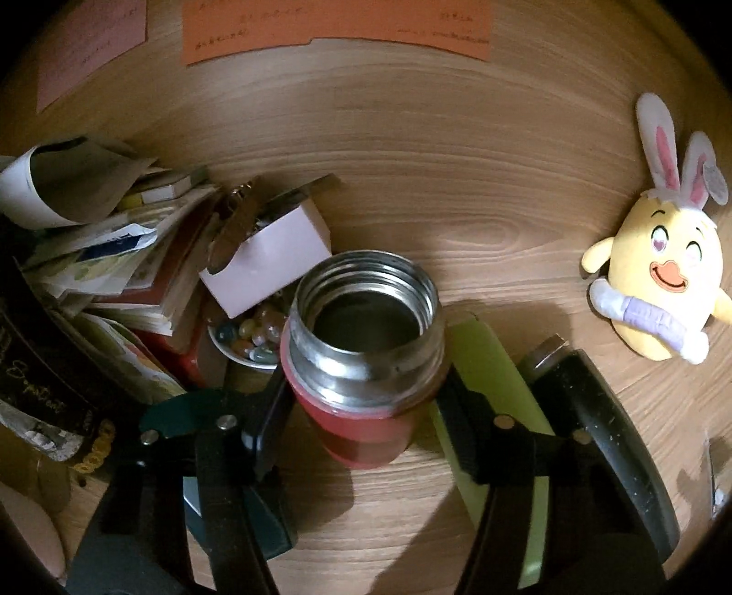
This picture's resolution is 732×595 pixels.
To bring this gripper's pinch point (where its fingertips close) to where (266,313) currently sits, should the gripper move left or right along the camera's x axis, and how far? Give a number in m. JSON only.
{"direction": "left", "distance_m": 0.059}

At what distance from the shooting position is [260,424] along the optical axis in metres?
0.076

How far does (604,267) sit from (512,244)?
14.6 centimetres

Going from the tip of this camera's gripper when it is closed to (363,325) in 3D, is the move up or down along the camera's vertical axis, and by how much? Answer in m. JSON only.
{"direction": "up", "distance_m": 0.024}

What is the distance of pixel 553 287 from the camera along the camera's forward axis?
0.283 m

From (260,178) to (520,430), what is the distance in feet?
0.698

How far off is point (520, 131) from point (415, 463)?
262 mm

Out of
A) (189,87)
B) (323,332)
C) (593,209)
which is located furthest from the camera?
(593,209)

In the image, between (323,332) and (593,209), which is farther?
(593,209)

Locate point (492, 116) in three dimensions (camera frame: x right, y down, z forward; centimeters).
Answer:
(9.7, -13.8, 16.7)

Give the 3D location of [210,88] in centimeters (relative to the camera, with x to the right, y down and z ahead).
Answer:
(-10.6, -14.2, 12.9)

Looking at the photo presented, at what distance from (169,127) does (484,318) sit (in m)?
0.314

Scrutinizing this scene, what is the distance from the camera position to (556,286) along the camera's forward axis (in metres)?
0.284

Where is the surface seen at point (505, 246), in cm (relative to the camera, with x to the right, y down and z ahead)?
(14.0, -5.1, 25.7)

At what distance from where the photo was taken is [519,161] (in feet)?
0.638

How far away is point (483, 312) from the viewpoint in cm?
25.6

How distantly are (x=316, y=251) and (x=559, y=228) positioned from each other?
262 mm

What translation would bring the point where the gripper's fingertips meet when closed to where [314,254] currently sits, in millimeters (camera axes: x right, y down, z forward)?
(-27, -57, 16)

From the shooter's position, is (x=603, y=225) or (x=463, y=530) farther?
(x=603, y=225)

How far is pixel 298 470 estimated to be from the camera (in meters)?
0.151

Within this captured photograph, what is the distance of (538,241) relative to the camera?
25.7 cm

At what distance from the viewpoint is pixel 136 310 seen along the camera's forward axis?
0.106 metres

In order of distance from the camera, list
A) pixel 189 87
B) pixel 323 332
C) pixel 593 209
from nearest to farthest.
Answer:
pixel 323 332 → pixel 189 87 → pixel 593 209

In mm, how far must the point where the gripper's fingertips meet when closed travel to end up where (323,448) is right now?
77

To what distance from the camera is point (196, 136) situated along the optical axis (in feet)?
0.495

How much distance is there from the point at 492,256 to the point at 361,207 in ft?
0.469

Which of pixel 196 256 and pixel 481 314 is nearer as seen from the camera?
pixel 196 256
